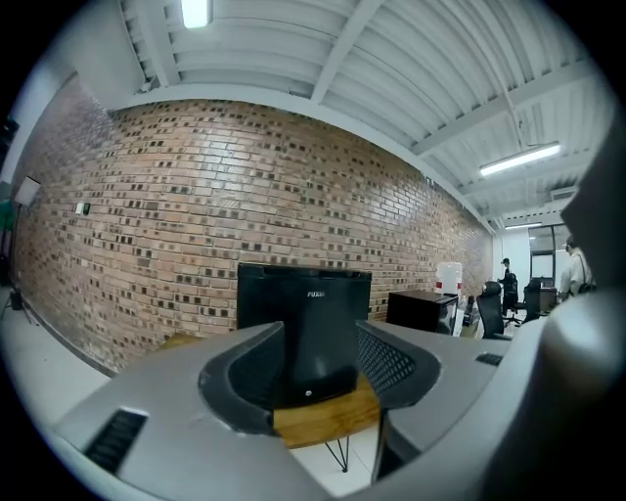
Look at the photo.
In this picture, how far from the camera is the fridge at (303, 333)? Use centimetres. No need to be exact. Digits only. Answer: 38
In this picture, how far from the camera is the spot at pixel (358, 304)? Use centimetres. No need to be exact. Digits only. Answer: 45
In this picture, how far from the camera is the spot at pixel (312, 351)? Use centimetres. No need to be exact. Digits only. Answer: 38
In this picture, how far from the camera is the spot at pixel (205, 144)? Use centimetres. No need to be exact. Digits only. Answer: 78
